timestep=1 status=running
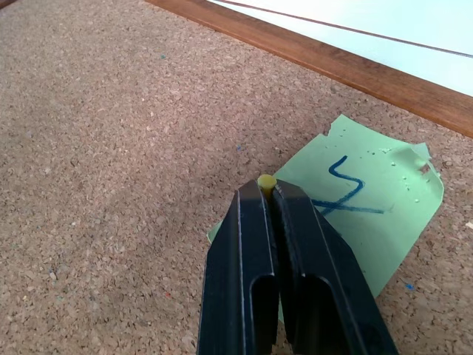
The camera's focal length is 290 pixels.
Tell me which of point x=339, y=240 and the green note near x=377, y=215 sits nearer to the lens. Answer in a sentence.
It looks like point x=339, y=240 is nearer.
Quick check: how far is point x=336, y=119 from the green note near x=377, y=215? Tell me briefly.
Around 44 mm.
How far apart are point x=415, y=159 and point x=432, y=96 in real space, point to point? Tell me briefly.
About 34 mm.
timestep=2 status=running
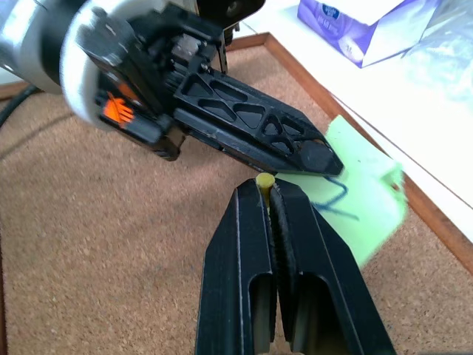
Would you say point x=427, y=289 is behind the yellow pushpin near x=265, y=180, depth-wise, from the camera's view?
Yes.
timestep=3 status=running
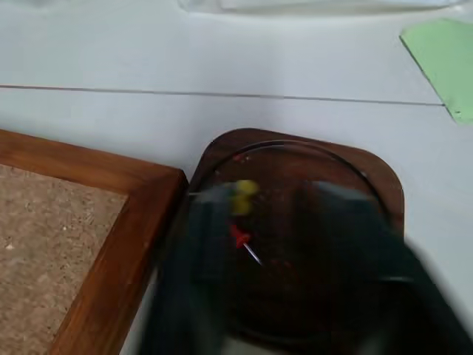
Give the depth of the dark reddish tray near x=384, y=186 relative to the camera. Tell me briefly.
About 121 mm from the camera.
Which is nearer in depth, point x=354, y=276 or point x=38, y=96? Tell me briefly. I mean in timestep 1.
Closer: point x=354, y=276
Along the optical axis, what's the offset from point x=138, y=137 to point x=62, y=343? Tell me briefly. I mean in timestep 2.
32 mm.
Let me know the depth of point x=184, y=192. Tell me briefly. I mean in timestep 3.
About 132 mm from the camera.
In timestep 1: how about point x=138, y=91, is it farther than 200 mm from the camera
No.
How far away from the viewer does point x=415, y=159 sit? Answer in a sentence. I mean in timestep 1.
Point x=415, y=159 sits about 105 mm away.
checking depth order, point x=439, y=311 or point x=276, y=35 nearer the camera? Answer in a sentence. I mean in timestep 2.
Point x=439, y=311 is closest.
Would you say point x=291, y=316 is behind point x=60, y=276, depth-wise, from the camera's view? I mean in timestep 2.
No.
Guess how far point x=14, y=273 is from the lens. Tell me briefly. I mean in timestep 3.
About 114 mm.
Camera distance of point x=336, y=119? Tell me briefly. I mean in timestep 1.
Roughly 121 mm from the viewpoint.
